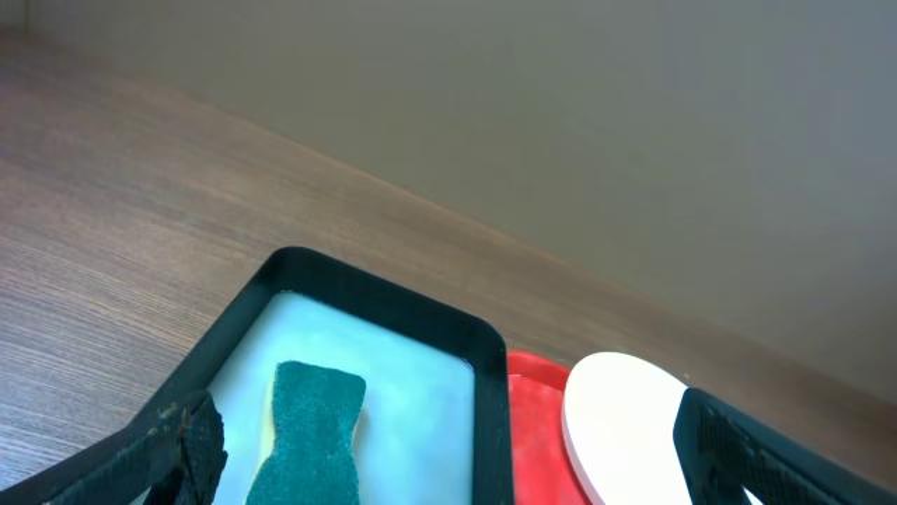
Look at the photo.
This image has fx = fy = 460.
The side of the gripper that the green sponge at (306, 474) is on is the left.
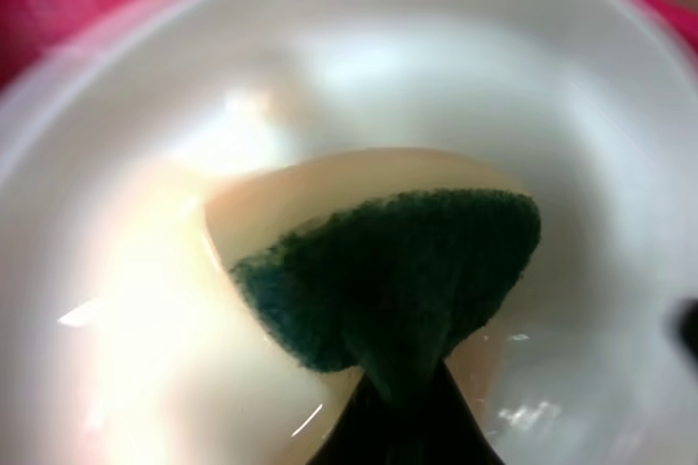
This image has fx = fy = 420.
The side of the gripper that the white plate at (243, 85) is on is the left.
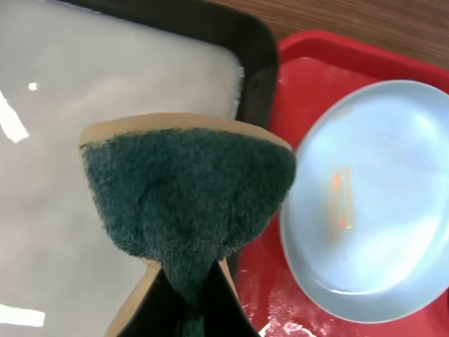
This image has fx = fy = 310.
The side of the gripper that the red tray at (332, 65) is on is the right.
